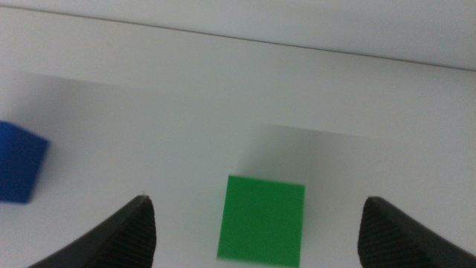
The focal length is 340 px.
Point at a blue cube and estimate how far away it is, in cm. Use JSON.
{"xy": [21, 164], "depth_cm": 23.9}
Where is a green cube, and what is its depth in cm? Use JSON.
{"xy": [262, 220], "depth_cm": 21.3}
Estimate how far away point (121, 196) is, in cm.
26.0
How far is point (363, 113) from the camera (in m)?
0.289
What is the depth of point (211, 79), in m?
0.294
